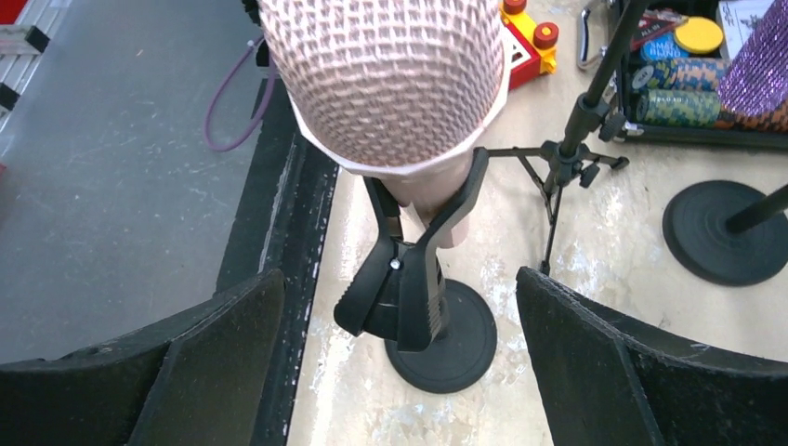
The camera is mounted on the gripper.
(1) how much left or right till im lined up with the tripod stand at pixel (572, 162)
Solution: right 5.9 inches
(2) How far would the fingers have to move in a straight line to touch the pink microphone at pixel (395, 59)?
Solution: 3.7 inches
(3) 10 inches forward along the gripper axis — would that still leave it short of the tripod stand at pixel (572, 162)?
Solution: no
